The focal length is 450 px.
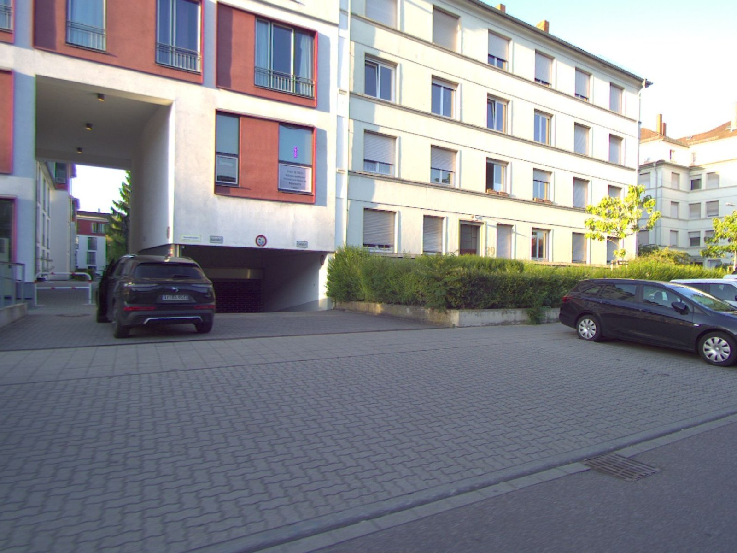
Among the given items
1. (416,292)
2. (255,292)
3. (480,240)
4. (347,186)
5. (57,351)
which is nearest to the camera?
(57,351)

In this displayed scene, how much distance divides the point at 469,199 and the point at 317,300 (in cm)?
871

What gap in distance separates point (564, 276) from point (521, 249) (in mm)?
9232

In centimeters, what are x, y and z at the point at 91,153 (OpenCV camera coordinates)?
(-1408, -604, 2413)

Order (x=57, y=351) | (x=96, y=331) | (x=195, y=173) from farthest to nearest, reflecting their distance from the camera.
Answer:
(x=195, y=173), (x=96, y=331), (x=57, y=351)

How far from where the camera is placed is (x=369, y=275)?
15069 millimetres

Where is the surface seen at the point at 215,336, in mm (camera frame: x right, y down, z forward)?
(-3069, 1169, 9355)

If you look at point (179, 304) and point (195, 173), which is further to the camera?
point (195, 173)

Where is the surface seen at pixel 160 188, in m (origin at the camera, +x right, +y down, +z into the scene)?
(-7.18, -2.94, 16.22)

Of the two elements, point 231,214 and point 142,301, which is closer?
point 142,301

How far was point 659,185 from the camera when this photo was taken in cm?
4658

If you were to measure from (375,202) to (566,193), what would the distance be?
12.7 m

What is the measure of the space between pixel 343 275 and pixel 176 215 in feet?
19.2

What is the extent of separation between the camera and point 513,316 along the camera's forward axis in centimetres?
1301

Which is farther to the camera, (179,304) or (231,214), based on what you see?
(231,214)

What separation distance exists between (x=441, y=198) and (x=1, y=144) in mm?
15333

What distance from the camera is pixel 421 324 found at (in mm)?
11930

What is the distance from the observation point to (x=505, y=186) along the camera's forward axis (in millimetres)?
22642

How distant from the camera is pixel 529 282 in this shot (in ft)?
44.3

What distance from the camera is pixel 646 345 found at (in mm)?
9906

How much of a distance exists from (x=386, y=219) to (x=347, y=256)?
10.4 feet

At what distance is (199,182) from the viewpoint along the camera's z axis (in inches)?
616

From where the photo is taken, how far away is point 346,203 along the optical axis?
1812cm
